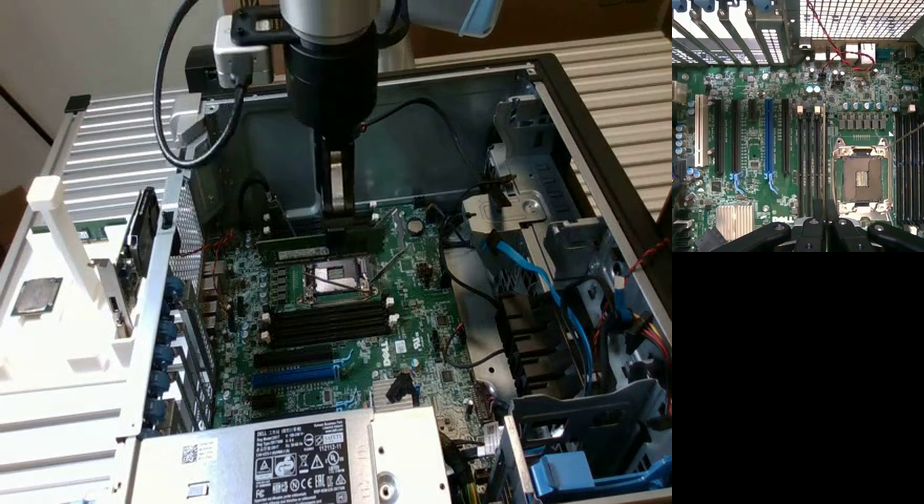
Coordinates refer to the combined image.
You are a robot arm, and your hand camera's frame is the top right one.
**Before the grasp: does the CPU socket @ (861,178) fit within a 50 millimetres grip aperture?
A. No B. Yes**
A

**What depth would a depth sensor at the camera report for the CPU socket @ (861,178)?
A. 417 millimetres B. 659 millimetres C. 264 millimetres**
C

